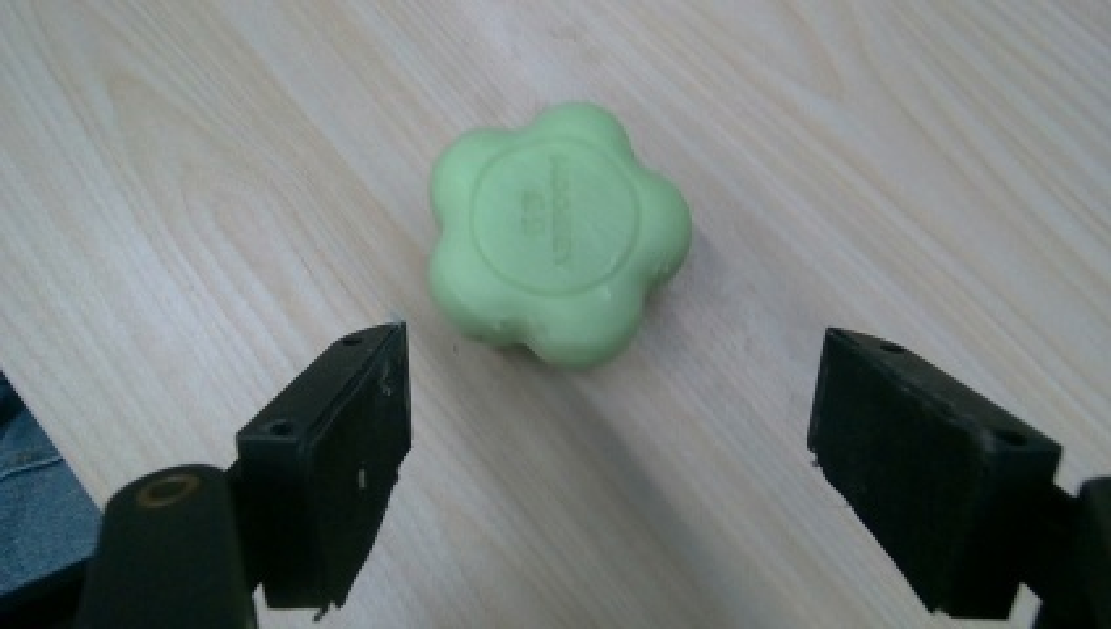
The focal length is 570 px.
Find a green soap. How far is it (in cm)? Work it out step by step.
Pixel: (564, 224)
Edges: (560, 106), (560, 365)
Apparent size = 365 - 106 = 259 px
Actual size ≈ 6.5 cm
Distance = focal length × actual size / apparent size = 570 × 6.5 / 259 = 14.3 cm
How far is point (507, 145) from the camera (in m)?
0.138
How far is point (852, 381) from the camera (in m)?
0.086
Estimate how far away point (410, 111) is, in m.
0.170
